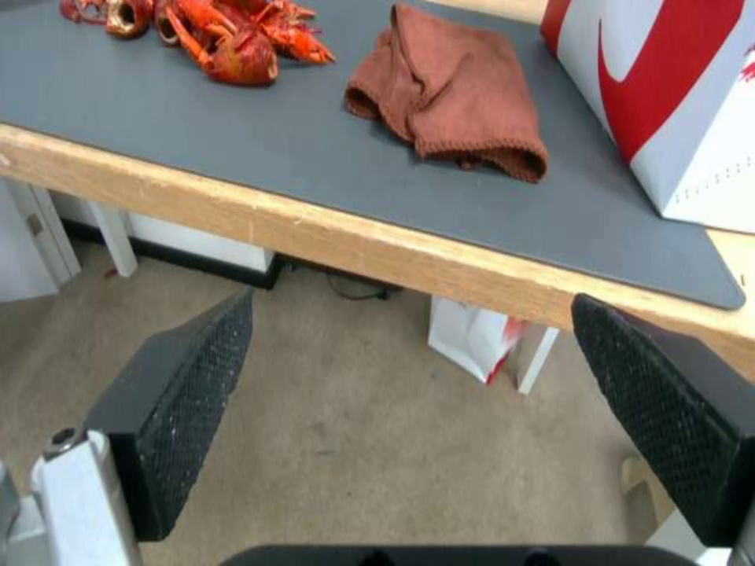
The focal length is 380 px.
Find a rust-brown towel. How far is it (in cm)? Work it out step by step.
Position in the image: (444, 81)
Edge pixels: (361, 64), (537, 119)
Size in the image = √((537 − 361)² + (119 − 64)²) = 184 px
Physical size ≈ 13.0 cm
Depth = focal length × physical size / size in the image = 380 × 13.0 / 184 = 26.8 cm
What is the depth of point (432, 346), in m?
1.108
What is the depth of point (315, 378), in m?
0.997
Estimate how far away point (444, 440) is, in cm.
92.6
